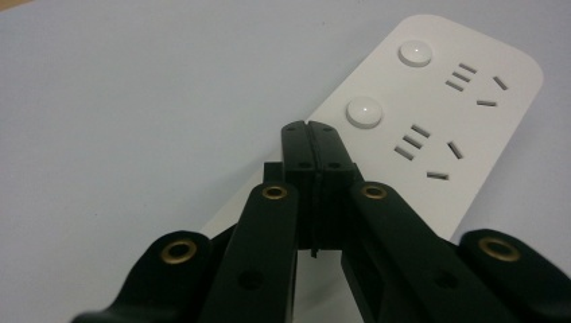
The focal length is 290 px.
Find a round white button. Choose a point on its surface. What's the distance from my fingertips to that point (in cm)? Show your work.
Where the fingertips would meet: pixel (298, 149), depth ≈ 10.8 cm
Round white button: pixel (415, 51), depth ≈ 13.4 cm
Forward = object depth - fingertip depth = 13.4 - 10.8 = 2.6 cm
Right of the fingertips ≈ 5.5 cm
Down from the fingertips ≈ -4.6 cm
Straight-line distance = sqrt(forward^2 + right^2 + down^2) = sqrt(2.6^2 + 5.5^2 + (-4.6)^2) = 7.6 cm
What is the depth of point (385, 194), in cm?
7.7
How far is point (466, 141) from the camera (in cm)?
11.4
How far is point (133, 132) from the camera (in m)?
0.161
